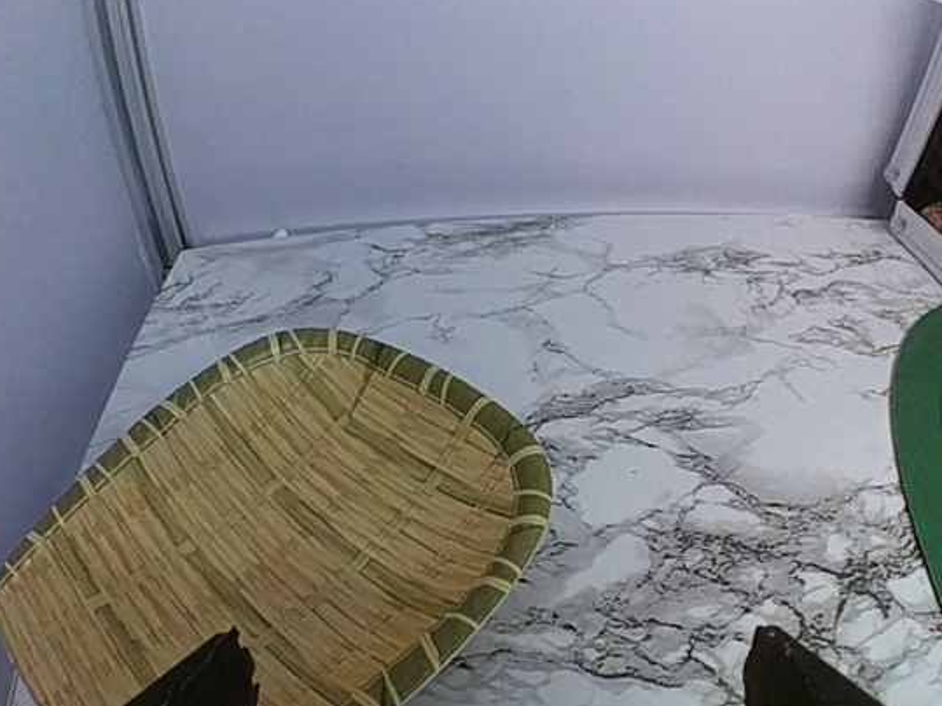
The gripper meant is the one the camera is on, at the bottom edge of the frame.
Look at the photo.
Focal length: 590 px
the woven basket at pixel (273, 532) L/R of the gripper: left
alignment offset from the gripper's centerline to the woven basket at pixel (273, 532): left 8.8 cm; down 6.4 cm
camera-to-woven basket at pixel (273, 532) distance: 21.8 cm
